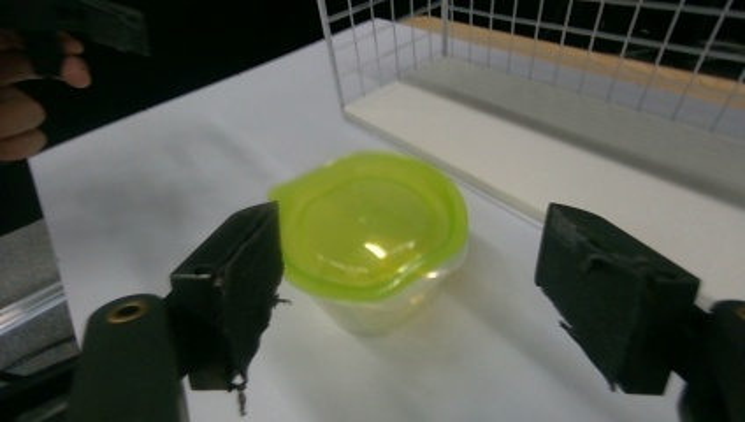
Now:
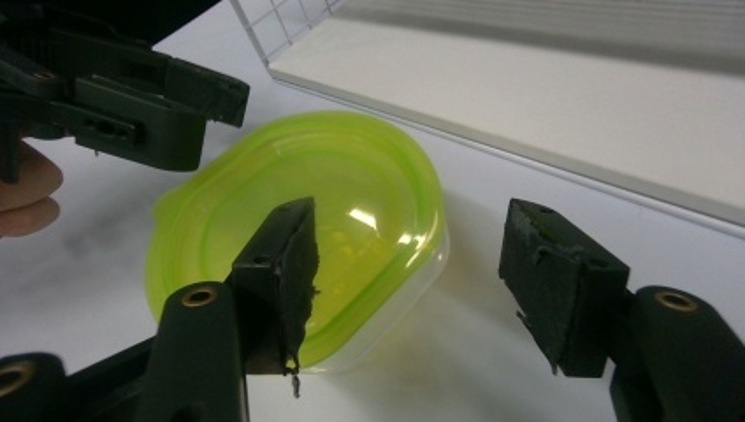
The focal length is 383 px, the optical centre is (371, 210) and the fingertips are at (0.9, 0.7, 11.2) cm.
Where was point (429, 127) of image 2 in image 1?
[462, 180]
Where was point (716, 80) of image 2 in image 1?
[680, 190]
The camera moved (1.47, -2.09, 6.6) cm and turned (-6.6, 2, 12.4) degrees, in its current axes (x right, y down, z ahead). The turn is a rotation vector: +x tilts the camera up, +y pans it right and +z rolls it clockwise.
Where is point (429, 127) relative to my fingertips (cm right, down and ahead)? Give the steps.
In image 1: (462, 180)
Lens distortion: small
With the camera's turn undone = (462, 180) rotated by (6.6, -2, -12.4) degrees = (436, 118)
Shift in y = 118 - 127 = -9 px, too small to triangulate
Depth: about 22.8 cm
Right of the camera = (x - centre x) * depth / focal length = (429 - 371) * 22.8 / 383 = 3.5 cm
Down from the camera = (y - centre y) * depth / focal length = (127 - 210) * 22.8 / 383 = -4.9 cm
From the fingertips = (right, down, depth) - fingertips = (3.5, -4.9, 22.8) - (0.9, 0.7, 11.2) = (2.6, -5.6, 11.6) cm
Between the fingers? no
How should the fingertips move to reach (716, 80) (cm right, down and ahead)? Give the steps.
In image 1: (680, 190)
Lens distortion: small
With the camera's turn undone = (680, 190) rotated by (6.6, -2, -12.4) degrees = (649, 82)
Shift in x = 649 - 716 = -67 px
Pixels from centre = 649 - 371 = 278 px
Depth = (focal length * move right - pixels from centre * move ahead) / shift = (383 * 1.47 - 278 * 6.6) / (-67) = (563.01 - 1834.8) / (-67) = -1271.79 / (-67) = 19.0 cm
Right of the camera = (x - centre x) * depth / focal length = (716 - 371) * 19.0 / 383 = 17.1 cm
Down from the camera = (y - centre y) * depth / focal length = (80 - 210) * 19.0 / 383 = -6.4 cm
From the fingertips = (right, down, depth) - fingertips = (17.1, -6.4, 19.0) - (0.9, 0.7, 11.2) = (16.2, -7.1, 7.8) cm
Between the fingers? no
